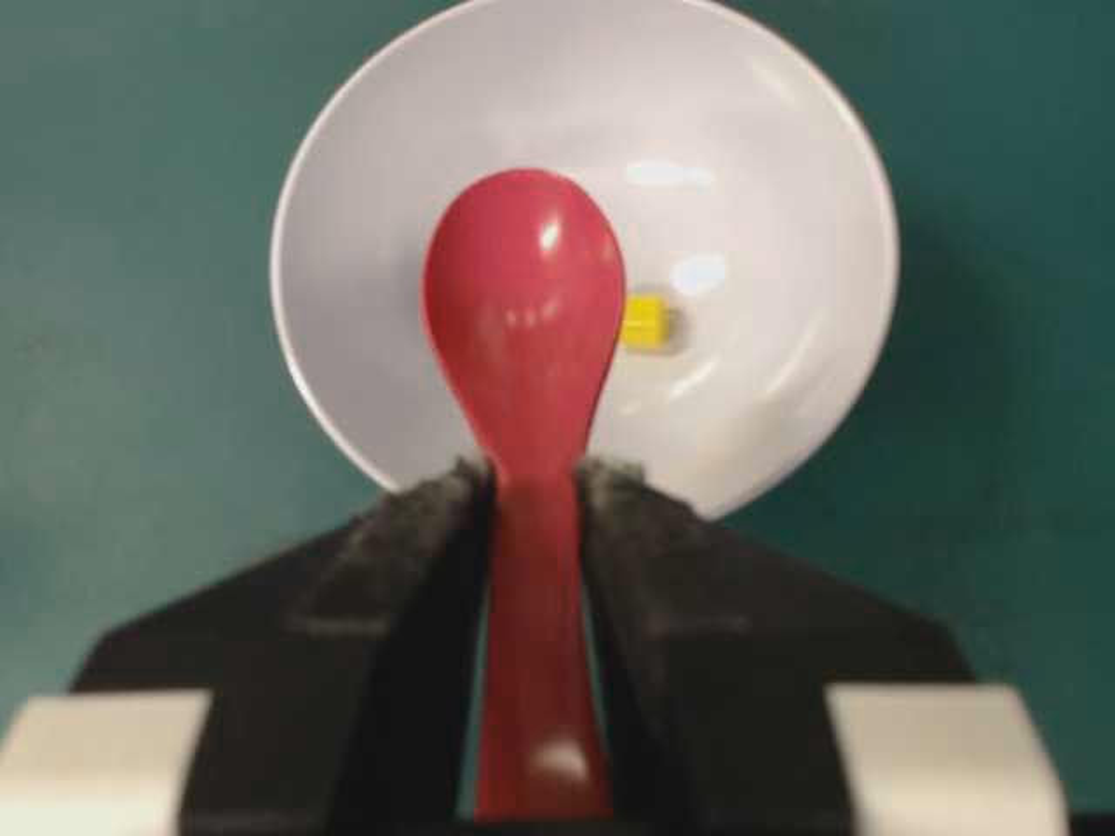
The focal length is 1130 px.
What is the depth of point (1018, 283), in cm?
33.0
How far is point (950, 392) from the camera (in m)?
0.322
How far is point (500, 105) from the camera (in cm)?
32.6
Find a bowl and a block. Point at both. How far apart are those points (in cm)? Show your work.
Bowl: pixel (767, 211), depth ≈ 31.8 cm
Block: pixel (647, 323), depth ≈ 31.0 cm
Offset across the image ≈ 4.7 cm
Depth offset = 31.8 − 31.0 = 0.8 cm
Distance = √(offset across the image² + depth offset²) = √(4.7² + 0.8²) = 4.8 cm
